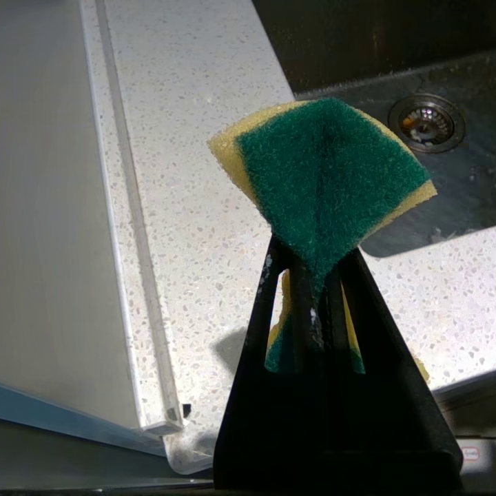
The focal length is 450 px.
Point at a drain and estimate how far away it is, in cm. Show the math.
Location: (425, 121)
Edge pixels: (405, 98), (451, 148)
Span in the image = sqrt((451 - 405)^2 + (148 - 98)^2) = 68 px
True span: about 11.1 cm
Distance from the camera = focal length * true span / span in the image = 450 * 11.1 / 68 = 73.5 cm
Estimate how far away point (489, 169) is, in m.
0.66
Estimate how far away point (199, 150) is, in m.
0.38
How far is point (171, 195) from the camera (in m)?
0.36
